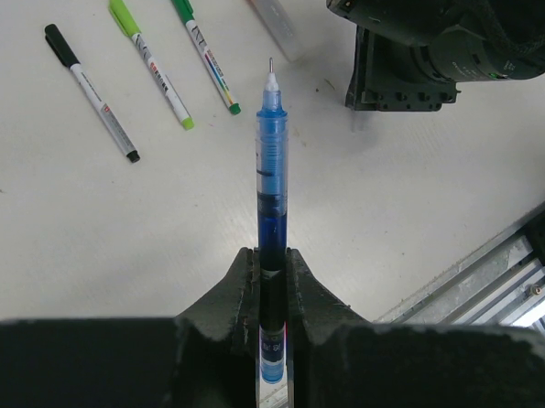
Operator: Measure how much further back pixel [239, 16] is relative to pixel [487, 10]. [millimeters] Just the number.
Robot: 200
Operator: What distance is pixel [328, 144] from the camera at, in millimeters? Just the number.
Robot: 368
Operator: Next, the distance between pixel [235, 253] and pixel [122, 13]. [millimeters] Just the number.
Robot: 247
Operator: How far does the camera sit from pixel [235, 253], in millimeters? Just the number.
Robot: 332
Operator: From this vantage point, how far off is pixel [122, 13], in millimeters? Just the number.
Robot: 335
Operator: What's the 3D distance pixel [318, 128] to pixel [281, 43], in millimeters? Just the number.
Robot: 94
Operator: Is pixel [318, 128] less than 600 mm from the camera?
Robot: yes
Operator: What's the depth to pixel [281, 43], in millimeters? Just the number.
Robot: 368
